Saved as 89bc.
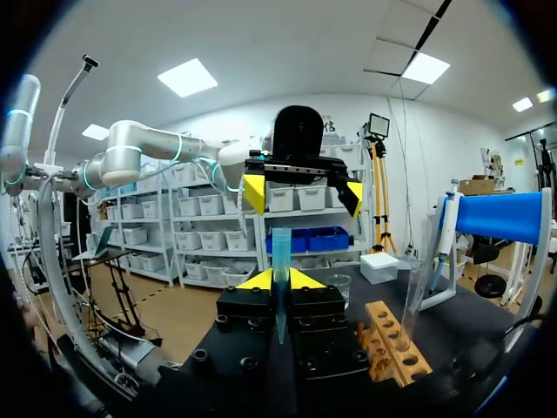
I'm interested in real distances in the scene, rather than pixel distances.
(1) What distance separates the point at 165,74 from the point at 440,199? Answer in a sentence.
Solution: Measured in 3D, the distance from the point at 165,74 to the point at 440,199 is 8.3 feet.
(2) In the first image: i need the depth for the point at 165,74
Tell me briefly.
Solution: The point at 165,74 is at a depth of 4.6 feet.
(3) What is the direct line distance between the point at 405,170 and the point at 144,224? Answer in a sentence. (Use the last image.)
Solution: The direct distance between the point at 405,170 and the point at 144,224 works out to 14.4 feet.
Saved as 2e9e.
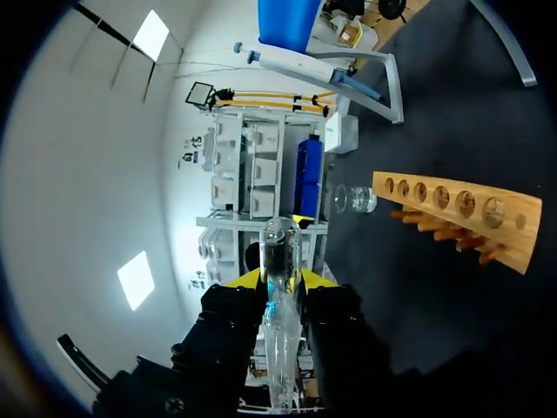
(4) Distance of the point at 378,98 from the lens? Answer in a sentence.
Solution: The point at 378,98 appears at a camera distance of 0.7 feet.
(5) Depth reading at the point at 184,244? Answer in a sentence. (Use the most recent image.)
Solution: As far as I can tell, the point at 184,244 is 8.1 feet from the camera.
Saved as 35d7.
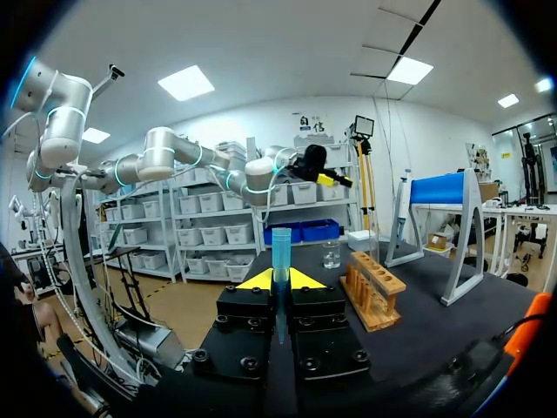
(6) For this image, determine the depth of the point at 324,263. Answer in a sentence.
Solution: The range from the camera to the point at 324,263 is 2.0 feet.
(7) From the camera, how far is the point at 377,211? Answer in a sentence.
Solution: In camera coordinates, the point at 377,211 has a depth of 8.2 feet.
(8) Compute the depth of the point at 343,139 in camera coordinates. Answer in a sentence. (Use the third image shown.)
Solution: The camera sees the point at 343,139 at a depth of 8.3 feet.
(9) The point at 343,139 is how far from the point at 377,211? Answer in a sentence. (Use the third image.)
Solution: The direct distance between the point at 377,211 and the point at 343,139 works out to 3.9 feet.
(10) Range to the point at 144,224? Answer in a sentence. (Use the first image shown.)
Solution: The range from the camera to the point at 144,224 is 8.7 feet.
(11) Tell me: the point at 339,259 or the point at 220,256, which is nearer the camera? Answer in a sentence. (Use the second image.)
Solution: Between the point at 220,256 and the point at 339,259, the nearer to the camera turns out to be the point at 339,259.
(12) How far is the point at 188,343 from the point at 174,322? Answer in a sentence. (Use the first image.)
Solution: From the point at 188,343 to the point at 174,322 it is 1.3 feet.
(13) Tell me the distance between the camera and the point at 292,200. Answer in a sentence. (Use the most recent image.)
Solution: Relative to the camera, the point at 292,200 sits at a depth of 6.9 feet.
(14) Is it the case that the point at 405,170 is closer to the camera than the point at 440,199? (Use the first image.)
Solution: no
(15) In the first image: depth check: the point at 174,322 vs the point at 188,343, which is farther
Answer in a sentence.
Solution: Between the point at 174,322 and the point at 188,343, the object deeper in the scene is the point at 174,322.
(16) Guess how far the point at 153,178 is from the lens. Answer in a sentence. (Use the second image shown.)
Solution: In camera coordinates, the point at 153,178 has a depth of 6.7 feet.
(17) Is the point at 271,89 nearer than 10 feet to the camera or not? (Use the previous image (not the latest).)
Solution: yes
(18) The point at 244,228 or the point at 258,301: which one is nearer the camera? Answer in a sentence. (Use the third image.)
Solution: The point at 244,228 and the point at 258,301 differ in depth, and the closer of them is the point at 258,301.
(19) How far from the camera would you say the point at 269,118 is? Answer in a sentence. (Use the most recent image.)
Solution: The point at 269,118 appears at a camera distance of 8.6 feet.
